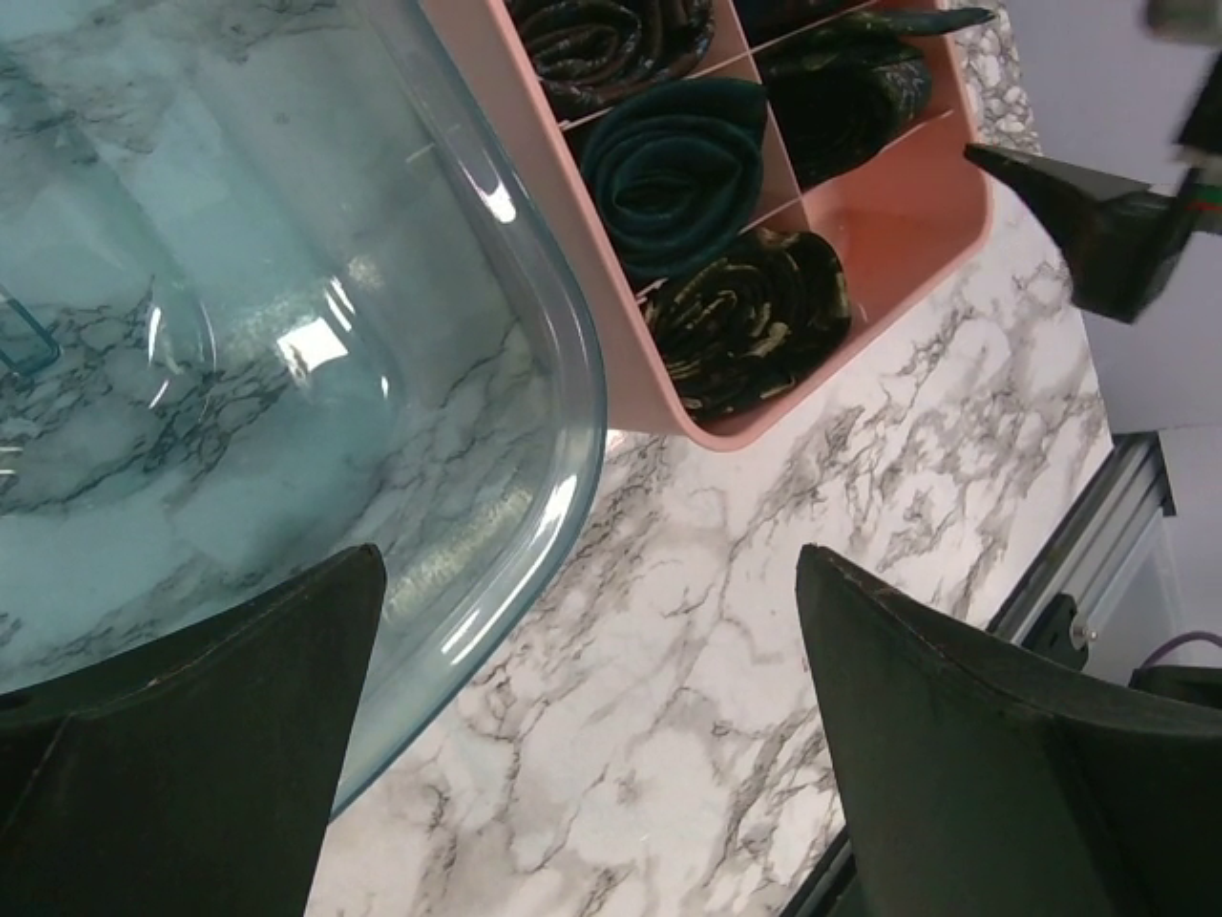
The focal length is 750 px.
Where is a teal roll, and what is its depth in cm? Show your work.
Pixel: (678, 163)
Endpoints: (651, 87), (725, 247)
Apparent size = √((725 − 651)² + (247 − 87)²) = 176 px
Physical size ≈ 5.9 cm
Distance from the camera = focal length × physical size ÷ apparent size = 750 × 5.9 ÷ 176 = 25.1 cm
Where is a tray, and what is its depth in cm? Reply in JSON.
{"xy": [917, 211], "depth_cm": 38.9}
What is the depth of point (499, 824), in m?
0.311
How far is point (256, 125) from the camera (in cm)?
25.0
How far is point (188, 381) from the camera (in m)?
0.241
